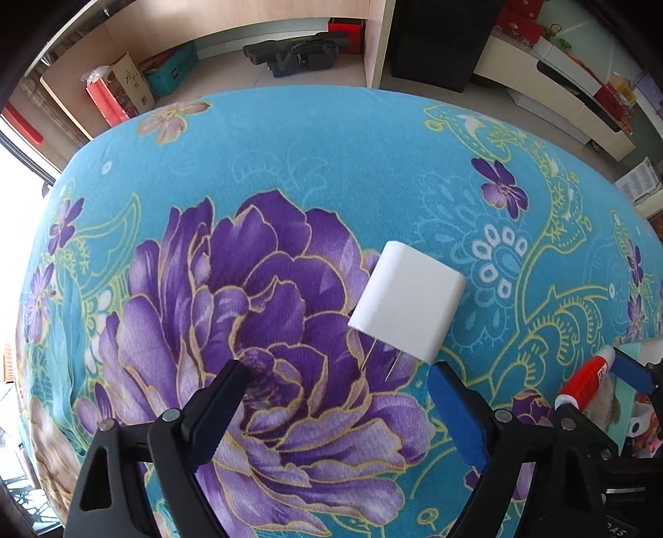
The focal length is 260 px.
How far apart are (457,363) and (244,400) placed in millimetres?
109

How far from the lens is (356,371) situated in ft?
0.39

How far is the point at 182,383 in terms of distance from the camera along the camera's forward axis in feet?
0.36

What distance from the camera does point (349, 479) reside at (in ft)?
0.34

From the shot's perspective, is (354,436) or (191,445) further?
(354,436)

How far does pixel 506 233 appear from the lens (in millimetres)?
128

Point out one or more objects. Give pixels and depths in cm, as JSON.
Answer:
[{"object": "white plug adapter", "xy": [408, 300], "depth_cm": 10.1}, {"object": "tabletop", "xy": [332, 174], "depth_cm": 13.4}]

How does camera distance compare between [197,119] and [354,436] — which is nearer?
[354,436]

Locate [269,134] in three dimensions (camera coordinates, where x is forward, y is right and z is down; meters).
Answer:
(0.140, -0.044, -0.103)

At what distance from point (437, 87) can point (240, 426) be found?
1.21m

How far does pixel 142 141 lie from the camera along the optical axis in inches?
5.49

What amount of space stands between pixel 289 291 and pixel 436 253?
0.08 m

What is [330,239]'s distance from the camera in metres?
0.13

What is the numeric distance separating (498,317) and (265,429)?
0.14 metres

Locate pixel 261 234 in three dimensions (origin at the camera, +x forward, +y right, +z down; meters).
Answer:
(0.127, -0.039, -0.030)

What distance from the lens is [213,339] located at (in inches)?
4.56

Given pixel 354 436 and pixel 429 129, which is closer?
pixel 354 436

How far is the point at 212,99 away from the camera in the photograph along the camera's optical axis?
149 millimetres
